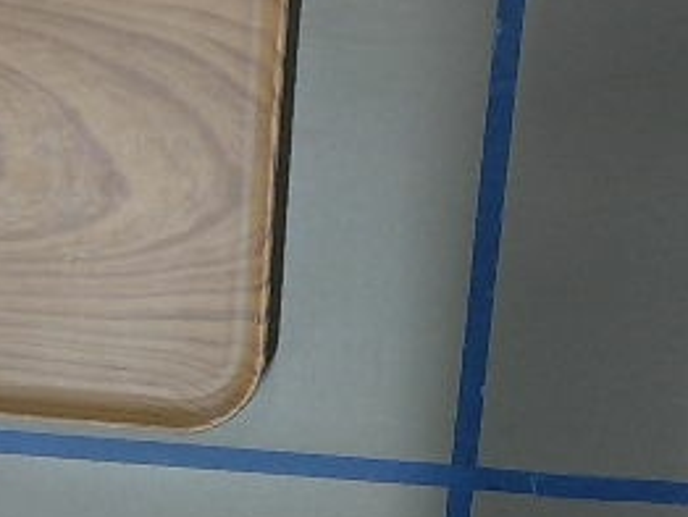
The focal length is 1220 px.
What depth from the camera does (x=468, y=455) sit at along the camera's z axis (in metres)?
0.492

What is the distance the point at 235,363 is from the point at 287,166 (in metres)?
0.082

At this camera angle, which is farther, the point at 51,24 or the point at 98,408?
the point at 98,408

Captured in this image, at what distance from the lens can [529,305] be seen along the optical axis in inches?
18.65

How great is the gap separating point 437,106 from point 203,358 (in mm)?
135

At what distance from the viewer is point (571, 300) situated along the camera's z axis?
1.550 feet

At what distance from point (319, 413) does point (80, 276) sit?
0.356 ft

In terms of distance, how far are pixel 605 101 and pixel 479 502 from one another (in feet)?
0.557

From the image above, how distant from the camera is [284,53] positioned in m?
0.449

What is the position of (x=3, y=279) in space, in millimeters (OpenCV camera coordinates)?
(-132, 8, 478)

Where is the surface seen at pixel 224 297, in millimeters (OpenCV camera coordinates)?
(-46, 15, 475)

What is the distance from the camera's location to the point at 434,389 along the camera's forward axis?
1.591 feet

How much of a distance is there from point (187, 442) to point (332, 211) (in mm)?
112

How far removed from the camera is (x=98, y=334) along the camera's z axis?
48.2cm

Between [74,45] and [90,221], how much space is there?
2.66 inches

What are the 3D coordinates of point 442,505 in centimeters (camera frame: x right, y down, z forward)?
(4.0, 10.0, 49.8)

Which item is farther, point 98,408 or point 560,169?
point 98,408

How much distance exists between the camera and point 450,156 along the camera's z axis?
0.459 meters

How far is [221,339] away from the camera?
48.0 centimetres

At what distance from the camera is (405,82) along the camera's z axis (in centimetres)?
45.2
